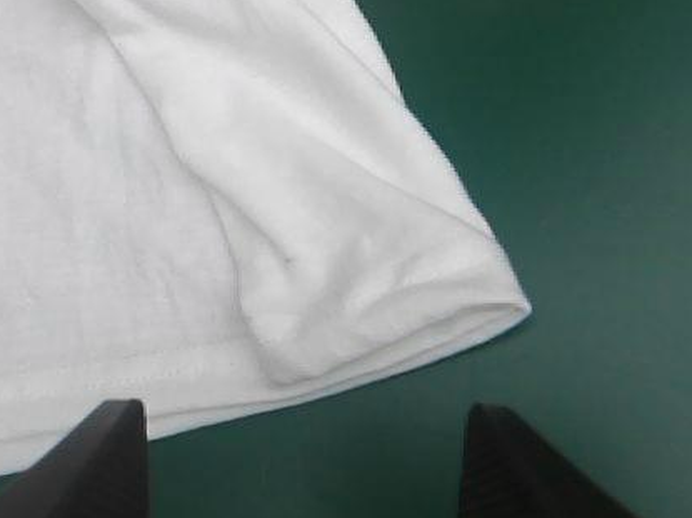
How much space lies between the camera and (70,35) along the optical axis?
244mm

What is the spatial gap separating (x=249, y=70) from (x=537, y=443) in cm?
15.2

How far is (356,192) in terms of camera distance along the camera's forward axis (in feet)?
0.698

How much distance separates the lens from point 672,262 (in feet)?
0.652

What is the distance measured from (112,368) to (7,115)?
0.086 metres

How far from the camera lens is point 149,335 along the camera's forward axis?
218mm

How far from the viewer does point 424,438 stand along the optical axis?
20.0 centimetres

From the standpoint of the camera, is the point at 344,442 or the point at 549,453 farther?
the point at 344,442

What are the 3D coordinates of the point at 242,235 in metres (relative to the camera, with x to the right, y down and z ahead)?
(-0.028, -0.006, 0.218)

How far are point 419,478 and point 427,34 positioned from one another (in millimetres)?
117

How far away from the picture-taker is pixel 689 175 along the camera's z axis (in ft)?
0.666

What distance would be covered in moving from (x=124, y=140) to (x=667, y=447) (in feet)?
0.526

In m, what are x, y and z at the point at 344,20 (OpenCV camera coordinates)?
(-0.001, -0.066, 0.227)

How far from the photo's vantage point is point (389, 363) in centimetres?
20.4

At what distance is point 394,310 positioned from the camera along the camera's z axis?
20.4cm

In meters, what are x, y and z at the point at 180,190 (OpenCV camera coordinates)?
(-0.046, -0.019, 0.226)

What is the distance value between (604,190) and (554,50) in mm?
40

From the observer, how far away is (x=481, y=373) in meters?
0.201

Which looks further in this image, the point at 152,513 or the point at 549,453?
the point at 152,513

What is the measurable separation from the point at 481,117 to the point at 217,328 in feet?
0.289

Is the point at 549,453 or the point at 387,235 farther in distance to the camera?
the point at 387,235

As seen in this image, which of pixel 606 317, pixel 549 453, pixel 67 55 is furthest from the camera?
pixel 67 55

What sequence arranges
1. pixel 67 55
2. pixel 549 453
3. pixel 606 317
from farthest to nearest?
1. pixel 67 55
2. pixel 606 317
3. pixel 549 453
